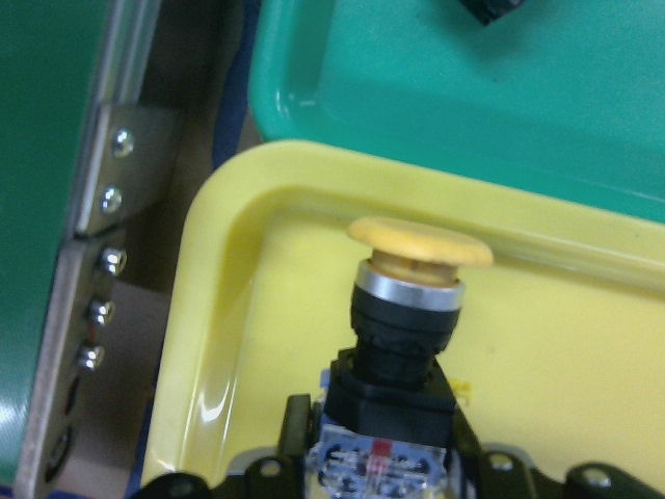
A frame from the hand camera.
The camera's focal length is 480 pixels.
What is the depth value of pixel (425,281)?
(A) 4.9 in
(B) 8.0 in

(A) 4.9 in

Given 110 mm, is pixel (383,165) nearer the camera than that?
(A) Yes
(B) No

(B) No

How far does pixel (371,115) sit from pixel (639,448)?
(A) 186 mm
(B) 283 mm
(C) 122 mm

(A) 186 mm

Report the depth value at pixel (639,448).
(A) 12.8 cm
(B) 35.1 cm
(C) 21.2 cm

(C) 21.2 cm

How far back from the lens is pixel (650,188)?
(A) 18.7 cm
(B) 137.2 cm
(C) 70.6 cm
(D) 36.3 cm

(A) 18.7 cm

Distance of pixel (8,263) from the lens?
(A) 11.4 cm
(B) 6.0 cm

(A) 11.4 cm

